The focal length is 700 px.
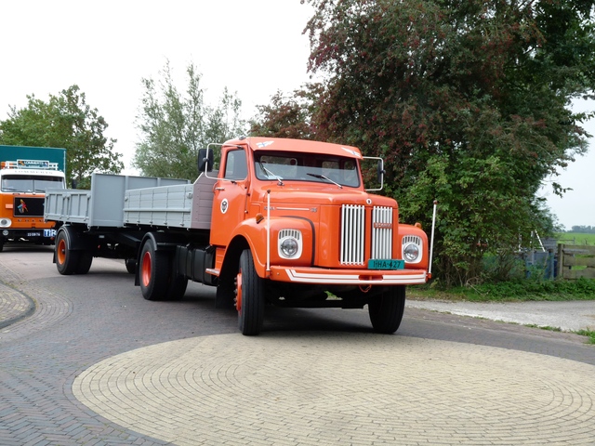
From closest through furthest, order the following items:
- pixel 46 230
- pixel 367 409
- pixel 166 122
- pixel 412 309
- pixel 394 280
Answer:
1. pixel 367 409
2. pixel 394 280
3. pixel 412 309
4. pixel 46 230
5. pixel 166 122

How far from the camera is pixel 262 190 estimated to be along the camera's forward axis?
388 inches

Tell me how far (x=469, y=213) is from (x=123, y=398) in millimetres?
11159

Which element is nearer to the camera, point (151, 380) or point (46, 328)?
point (151, 380)

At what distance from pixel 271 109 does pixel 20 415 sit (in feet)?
78.9

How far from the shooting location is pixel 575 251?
17797 mm

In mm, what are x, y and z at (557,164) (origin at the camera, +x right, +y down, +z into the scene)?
(6207, -1388, 16750)

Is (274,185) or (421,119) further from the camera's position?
(421,119)

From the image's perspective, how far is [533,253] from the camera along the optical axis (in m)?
17.4

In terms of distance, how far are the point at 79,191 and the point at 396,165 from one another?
25.4ft

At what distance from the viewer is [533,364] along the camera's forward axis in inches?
320

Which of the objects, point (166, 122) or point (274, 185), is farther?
point (166, 122)

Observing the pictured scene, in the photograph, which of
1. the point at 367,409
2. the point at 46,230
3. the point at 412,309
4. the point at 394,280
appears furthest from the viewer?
the point at 46,230

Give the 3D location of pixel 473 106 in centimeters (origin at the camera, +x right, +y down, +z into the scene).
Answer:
(402, -266, 1602)

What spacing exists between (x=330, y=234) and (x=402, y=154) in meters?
8.33

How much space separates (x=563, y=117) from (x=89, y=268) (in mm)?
12620

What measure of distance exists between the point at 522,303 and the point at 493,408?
9.68 m

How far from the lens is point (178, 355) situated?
7980mm

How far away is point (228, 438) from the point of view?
5.05m

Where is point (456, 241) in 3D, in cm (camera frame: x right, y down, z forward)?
(350, 40, 1539)

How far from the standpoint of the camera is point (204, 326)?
10305mm

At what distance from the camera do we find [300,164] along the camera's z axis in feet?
34.7

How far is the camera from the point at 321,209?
8.94 metres
